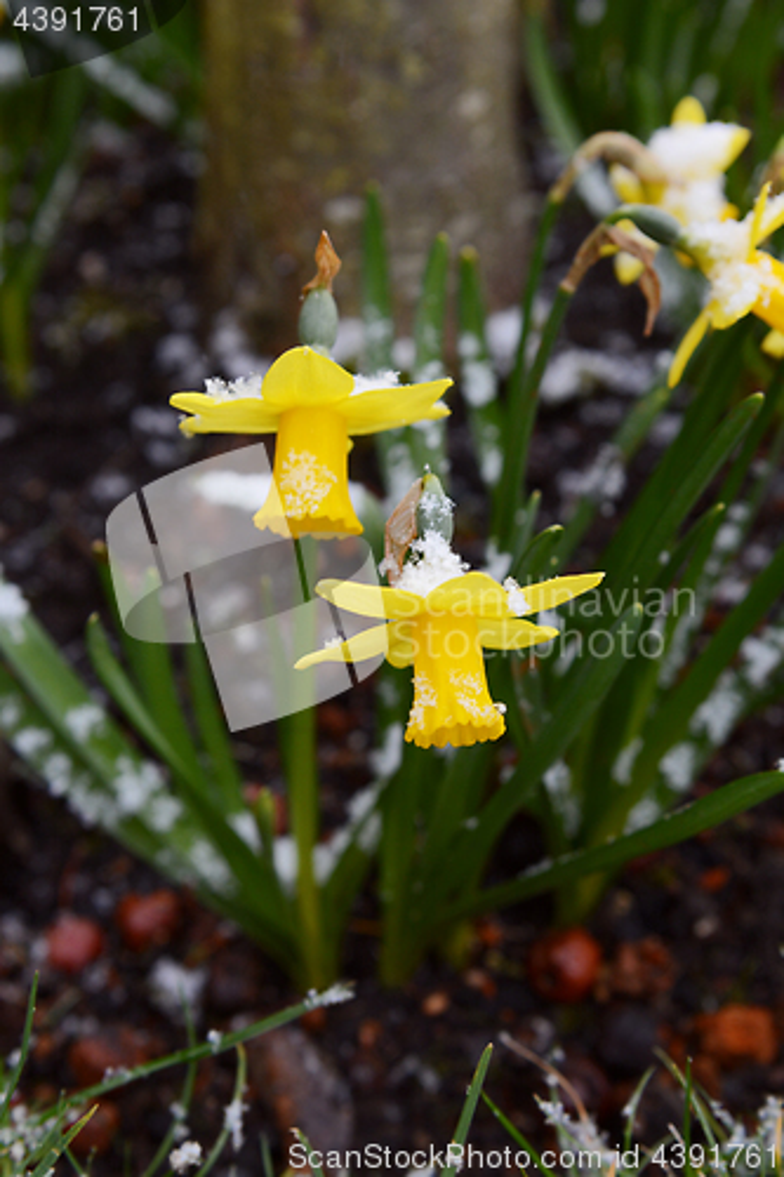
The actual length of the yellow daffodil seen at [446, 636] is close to 0.053 meters.
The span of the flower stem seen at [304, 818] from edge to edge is 0.005 meters.
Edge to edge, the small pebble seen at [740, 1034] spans 0.014 meters.
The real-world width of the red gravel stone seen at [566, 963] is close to 0.018 meters.
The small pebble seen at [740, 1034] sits 0.293 meters from the camera.
